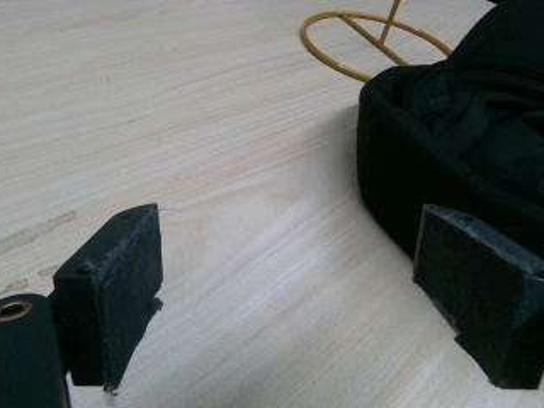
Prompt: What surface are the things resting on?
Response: A light wood-look tabletop

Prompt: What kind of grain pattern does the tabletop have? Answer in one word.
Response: Wood

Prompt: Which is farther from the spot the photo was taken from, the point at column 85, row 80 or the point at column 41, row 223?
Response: point at column 85, row 80

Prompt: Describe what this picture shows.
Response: An open gripper with two black fingers is near a black fabric item that looks like a cap, with a yellow wire stand behind it.

